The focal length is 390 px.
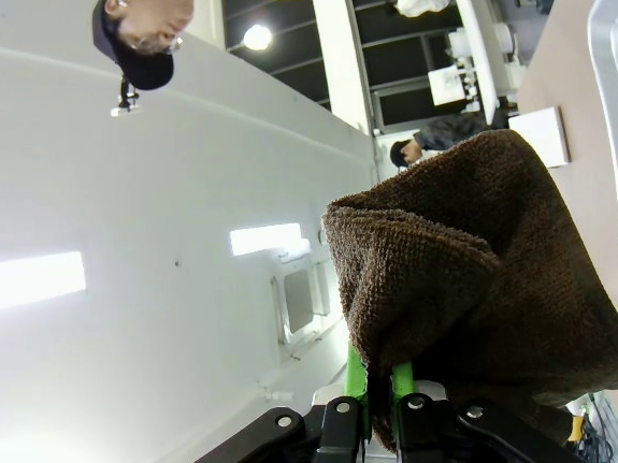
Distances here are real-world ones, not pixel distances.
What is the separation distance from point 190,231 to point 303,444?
7.609 feet

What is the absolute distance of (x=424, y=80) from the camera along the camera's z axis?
5.614m

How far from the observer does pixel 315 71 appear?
18.658ft

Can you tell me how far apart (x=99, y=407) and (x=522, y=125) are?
1.945 meters

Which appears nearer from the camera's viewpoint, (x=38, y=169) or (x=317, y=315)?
(x=38, y=169)

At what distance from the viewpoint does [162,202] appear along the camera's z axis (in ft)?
6.916

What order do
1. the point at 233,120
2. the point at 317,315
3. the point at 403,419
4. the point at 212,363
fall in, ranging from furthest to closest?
the point at 317,315, the point at 233,120, the point at 212,363, the point at 403,419

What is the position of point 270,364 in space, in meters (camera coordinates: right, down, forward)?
(-0.295, 1.019, 2.874)

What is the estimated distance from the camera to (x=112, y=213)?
1.781 meters

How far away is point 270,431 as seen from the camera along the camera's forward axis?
8.8cm

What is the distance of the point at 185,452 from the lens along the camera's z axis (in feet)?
6.410

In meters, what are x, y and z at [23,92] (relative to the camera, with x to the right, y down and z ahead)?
(-1.256, -0.627, 1.328)

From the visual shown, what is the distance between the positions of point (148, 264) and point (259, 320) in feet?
3.623

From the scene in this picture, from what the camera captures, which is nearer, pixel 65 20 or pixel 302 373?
pixel 65 20

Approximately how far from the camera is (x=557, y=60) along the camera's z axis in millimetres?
524

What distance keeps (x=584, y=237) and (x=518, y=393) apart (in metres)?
0.588

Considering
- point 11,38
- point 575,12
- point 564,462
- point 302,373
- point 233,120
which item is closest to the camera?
point 564,462

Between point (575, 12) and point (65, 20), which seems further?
point (65, 20)

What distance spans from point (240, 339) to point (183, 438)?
81.6 centimetres

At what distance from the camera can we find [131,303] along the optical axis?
1.828 metres

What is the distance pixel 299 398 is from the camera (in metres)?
3.116

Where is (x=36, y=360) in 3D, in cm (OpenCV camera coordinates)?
(-113.8, 52.9, 129.3)

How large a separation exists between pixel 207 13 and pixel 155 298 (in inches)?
192.82
